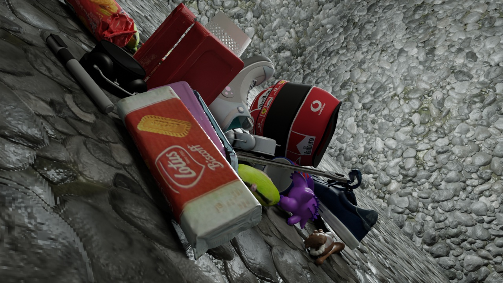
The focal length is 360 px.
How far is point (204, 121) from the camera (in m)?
0.497
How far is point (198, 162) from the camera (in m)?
0.386
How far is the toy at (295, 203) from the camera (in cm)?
66.2
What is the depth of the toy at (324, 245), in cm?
62.2
